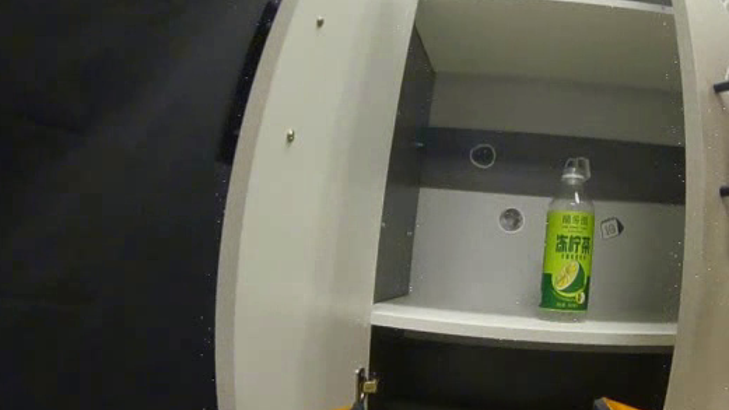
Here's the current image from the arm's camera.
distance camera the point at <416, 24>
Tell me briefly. About 62.7 cm from the camera.
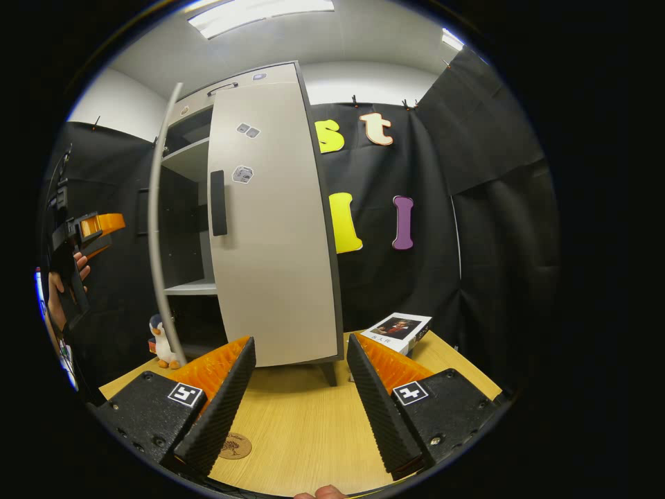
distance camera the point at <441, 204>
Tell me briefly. About 91.7 cm from the camera.
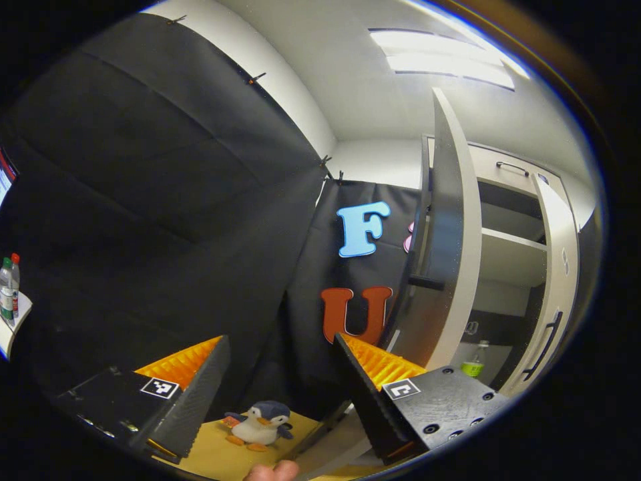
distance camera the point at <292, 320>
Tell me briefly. About 100.1 cm from the camera.
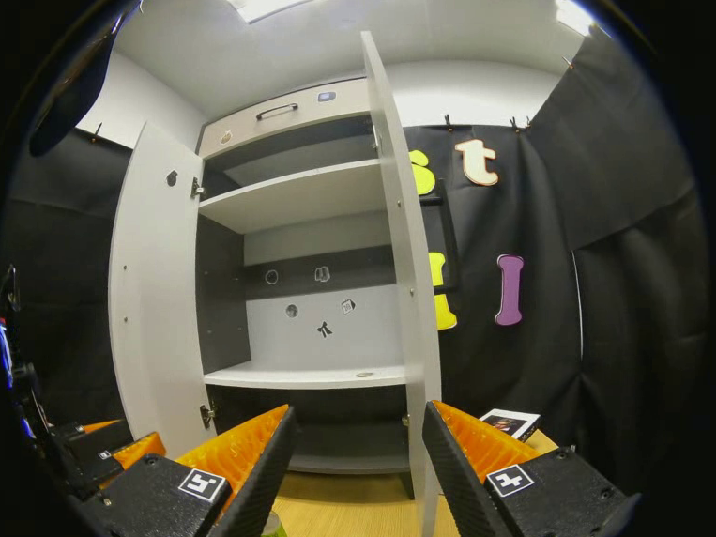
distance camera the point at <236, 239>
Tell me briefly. About 75.8 cm from the camera.
